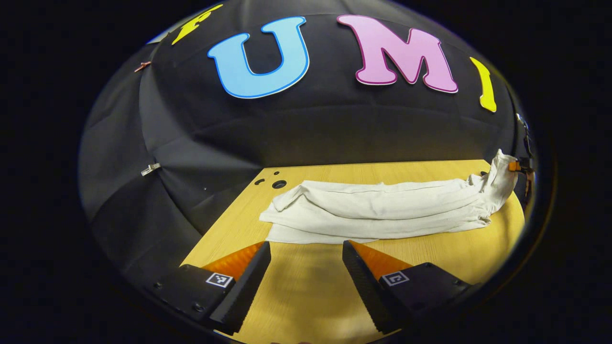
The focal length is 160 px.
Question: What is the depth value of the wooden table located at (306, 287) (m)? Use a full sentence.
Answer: Along the camera's viewing axis, the wooden table located at (306, 287) is 0.203 metres out.

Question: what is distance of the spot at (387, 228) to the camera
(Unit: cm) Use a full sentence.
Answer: The z-distance from the camera to the spot at (387, 228) is 27.6 centimetres.

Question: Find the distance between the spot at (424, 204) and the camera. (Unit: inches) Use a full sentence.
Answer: From the viewpoint of this photo, the spot at (424, 204) is 11.5 inches away.

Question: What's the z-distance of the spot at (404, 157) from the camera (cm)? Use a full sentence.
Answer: In this image, the depth of the spot at (404, 157) is roughly 47.0 centimetres.

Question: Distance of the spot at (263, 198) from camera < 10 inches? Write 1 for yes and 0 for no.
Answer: 0

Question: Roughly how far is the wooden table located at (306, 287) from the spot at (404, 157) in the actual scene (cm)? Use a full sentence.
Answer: The 3D distance between the wooden table located at (306, 287) and the spot at (404, 157) comes to 53.7 centimetres.

